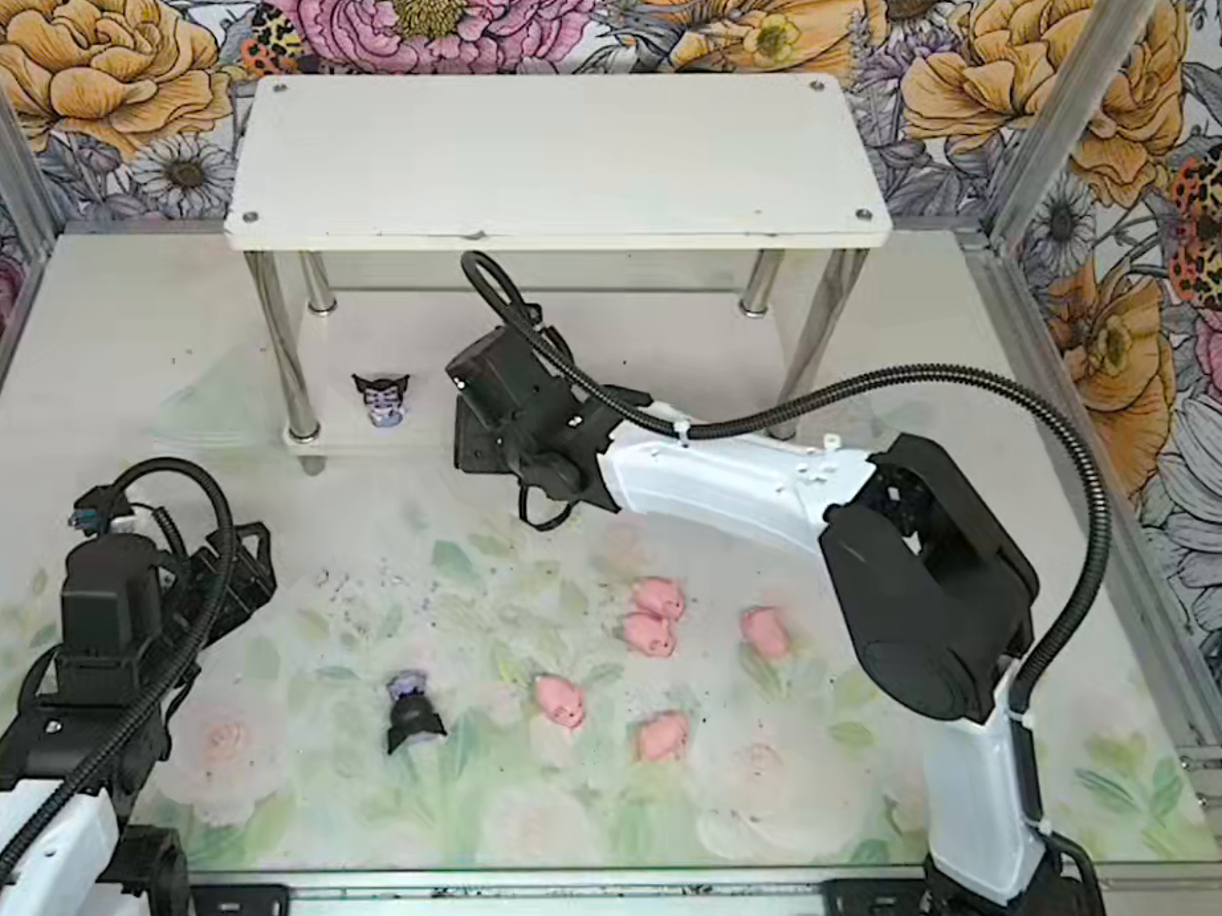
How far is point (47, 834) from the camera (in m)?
0.537
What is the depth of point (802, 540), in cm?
56.8
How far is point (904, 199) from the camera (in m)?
1.266
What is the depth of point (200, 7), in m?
1.034
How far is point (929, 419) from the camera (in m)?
1.066
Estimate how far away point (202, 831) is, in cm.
80.2
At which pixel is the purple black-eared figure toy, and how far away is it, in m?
(383, 402), 0.930 m
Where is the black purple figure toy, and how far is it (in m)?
(411, 715), 0.838 m
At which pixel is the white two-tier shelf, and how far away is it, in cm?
(318, 170), 79.6 cm
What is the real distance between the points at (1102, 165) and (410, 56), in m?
0.762
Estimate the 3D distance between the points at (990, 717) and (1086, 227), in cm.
77.4
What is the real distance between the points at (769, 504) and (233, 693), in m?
0.528
